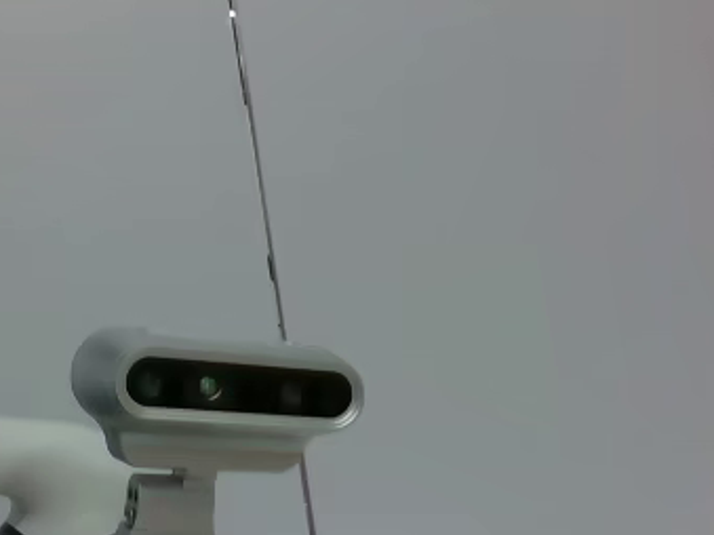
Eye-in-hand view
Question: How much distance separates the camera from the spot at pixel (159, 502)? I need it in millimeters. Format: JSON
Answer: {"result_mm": 459}

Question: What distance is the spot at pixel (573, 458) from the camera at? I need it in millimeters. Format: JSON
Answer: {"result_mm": 875}

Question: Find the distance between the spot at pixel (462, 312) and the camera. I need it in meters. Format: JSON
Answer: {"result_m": 0.867}

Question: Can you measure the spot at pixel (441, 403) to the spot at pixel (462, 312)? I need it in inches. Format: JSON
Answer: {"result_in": 2.5}

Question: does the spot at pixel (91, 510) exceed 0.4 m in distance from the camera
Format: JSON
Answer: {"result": true}

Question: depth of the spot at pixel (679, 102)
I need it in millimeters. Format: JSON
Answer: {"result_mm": 886}

